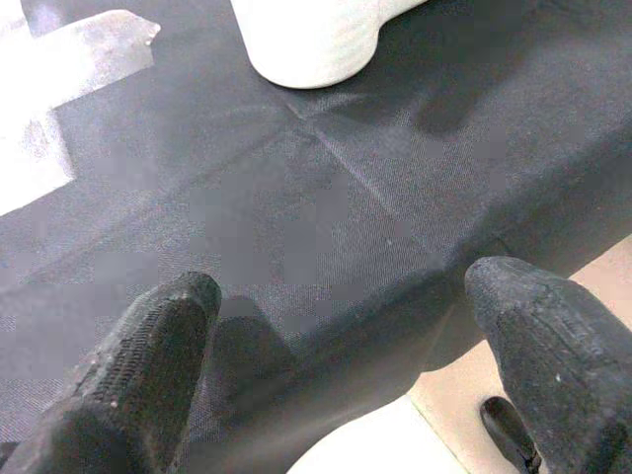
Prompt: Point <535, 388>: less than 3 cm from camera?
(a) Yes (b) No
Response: b

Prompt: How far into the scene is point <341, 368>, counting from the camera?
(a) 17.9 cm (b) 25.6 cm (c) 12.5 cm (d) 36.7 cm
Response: c

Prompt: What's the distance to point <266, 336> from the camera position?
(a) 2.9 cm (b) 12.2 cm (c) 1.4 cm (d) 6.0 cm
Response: b

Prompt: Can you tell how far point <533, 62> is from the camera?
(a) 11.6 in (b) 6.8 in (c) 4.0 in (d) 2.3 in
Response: b

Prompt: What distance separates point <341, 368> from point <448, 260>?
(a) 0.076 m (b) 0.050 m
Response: b

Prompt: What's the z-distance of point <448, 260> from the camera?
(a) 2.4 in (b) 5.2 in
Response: b

